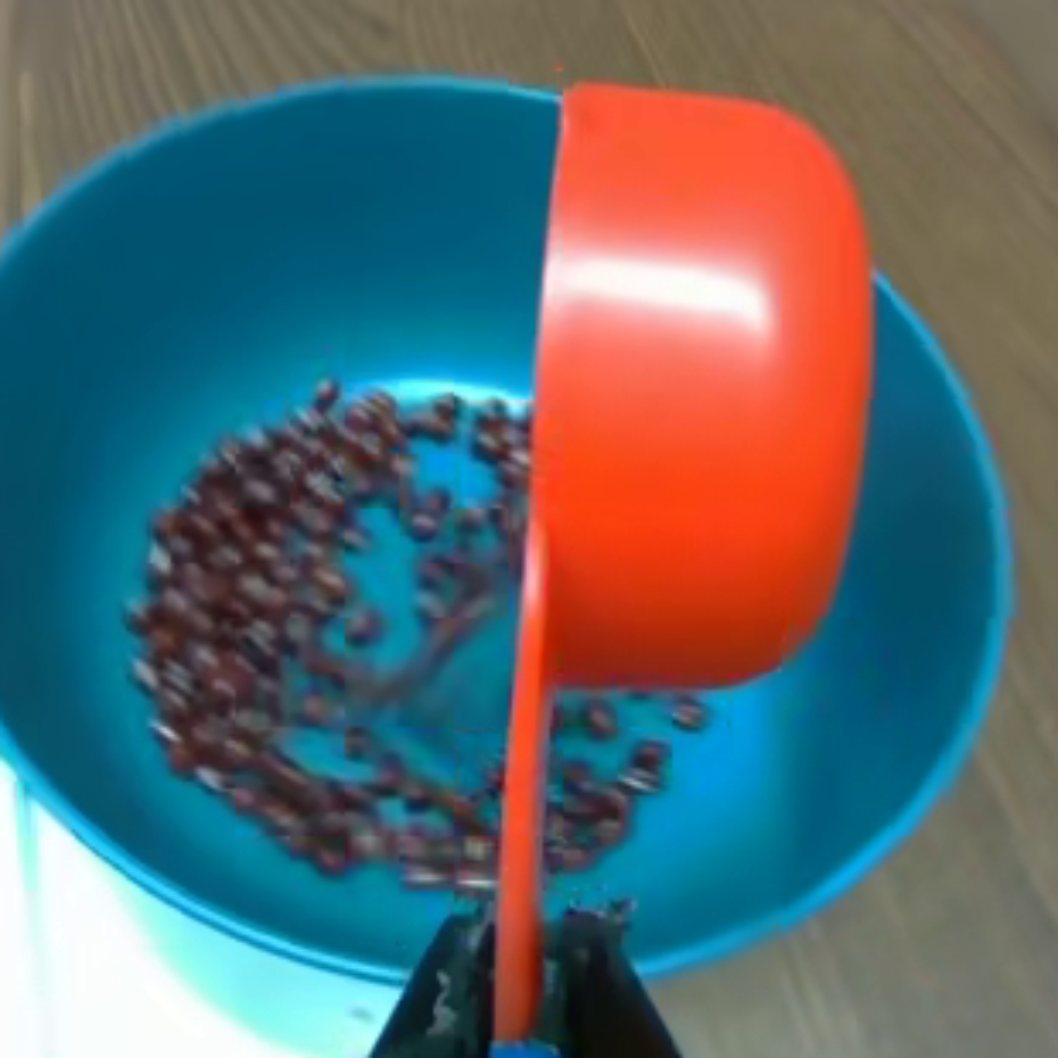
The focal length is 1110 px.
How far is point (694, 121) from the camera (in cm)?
10.1
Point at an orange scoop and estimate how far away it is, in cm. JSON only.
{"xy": [704, 373], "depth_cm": 9.3}
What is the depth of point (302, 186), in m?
0.21
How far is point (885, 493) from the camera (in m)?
0.20
